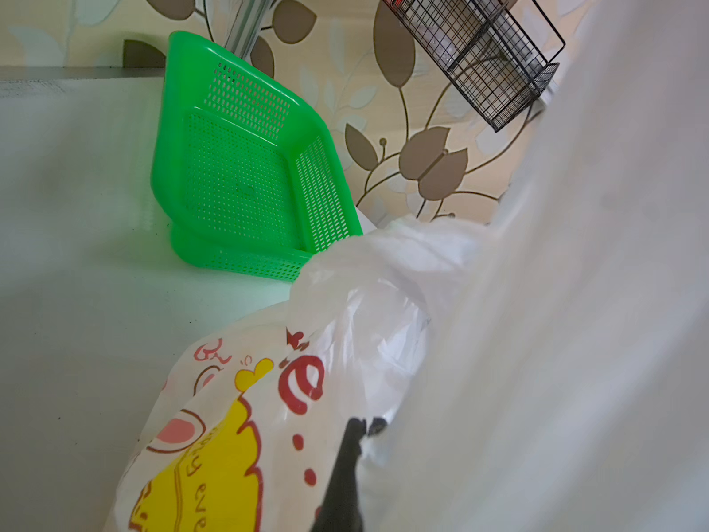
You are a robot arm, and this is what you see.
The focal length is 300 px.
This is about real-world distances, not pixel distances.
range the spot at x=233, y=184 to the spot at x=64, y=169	186 millimeters
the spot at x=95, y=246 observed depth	306 millimeters
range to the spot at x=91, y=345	263 millimeters
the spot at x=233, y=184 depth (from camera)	468 millimeters
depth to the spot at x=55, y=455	219 millimeters
